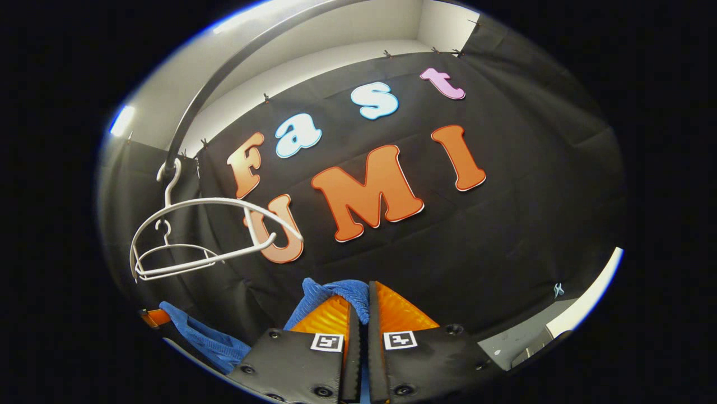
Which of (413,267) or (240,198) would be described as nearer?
(413,267)

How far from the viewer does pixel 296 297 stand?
68.8cm

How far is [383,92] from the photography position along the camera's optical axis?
701mm

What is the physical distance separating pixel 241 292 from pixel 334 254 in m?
0.573

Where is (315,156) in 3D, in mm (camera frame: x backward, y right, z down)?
(-714, -187, -240)

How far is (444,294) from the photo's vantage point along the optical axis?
624mm

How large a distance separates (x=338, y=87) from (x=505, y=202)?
1.035 m

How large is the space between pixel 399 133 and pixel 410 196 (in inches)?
11.91

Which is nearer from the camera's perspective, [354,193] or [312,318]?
[312,318]

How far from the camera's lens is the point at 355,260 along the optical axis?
661mm

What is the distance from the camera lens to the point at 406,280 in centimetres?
63.8

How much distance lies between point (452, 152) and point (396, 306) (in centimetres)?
72.3

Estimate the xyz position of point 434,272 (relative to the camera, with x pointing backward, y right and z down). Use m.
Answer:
(-0.627, 0.295, 0.298)

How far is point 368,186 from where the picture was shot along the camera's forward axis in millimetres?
664

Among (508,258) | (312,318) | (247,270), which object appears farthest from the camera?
(247,270)

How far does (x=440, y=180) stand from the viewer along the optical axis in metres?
0.637

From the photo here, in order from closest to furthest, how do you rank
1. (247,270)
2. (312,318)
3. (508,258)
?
(312,318) < (508,258) < (247,270)

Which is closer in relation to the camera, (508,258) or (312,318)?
(312,318)

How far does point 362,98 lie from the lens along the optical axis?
713 mm

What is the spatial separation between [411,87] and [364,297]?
3.214 feet

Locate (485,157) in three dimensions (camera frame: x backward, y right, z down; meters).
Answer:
(-0.619, 0.546, -0.244)

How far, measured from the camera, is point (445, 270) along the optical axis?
623 mm

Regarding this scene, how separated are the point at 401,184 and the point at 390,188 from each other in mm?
48
